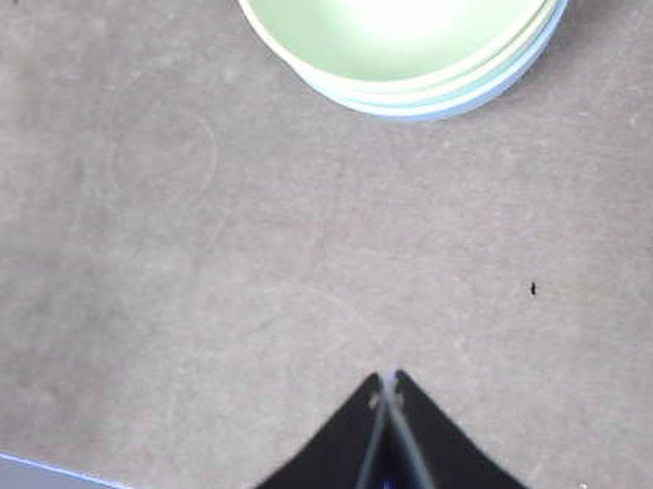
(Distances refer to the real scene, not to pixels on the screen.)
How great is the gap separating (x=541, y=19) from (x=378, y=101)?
0.07m

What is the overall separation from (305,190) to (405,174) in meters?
0.05

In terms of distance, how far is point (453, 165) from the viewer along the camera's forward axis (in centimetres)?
33.2

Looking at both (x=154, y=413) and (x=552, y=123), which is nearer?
(x=552, y=123)

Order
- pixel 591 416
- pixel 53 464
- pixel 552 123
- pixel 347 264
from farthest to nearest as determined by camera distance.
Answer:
pixel 53 464 → pixel 347 264 → pixel 552 123 → pixel 591 416

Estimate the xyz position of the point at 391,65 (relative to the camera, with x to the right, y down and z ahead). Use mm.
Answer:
(32, -89, 347)

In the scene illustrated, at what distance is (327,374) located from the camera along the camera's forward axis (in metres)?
0.34

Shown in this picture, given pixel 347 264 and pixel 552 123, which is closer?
pixel 552 123

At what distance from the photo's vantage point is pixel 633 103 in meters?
0.31

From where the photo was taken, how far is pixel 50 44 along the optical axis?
0.42 metres

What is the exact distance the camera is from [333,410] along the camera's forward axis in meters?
0.33

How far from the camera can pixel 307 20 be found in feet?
1.05

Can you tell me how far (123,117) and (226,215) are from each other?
0.09m

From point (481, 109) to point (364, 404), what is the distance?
9.68 inches

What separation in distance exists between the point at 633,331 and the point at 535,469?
74 millimetres

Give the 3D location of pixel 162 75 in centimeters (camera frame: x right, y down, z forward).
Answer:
(-8.9, -9.3, 39.6)

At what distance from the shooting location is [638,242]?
0.30m

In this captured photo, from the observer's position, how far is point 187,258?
37.2 cm

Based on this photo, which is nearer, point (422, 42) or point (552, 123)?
point (552, 123)

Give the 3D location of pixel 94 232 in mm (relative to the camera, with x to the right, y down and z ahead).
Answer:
(-125, -7, 393)

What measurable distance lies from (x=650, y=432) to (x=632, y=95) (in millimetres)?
149

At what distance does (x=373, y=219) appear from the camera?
0.34 meters

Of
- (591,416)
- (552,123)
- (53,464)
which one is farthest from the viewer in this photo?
(53,464)
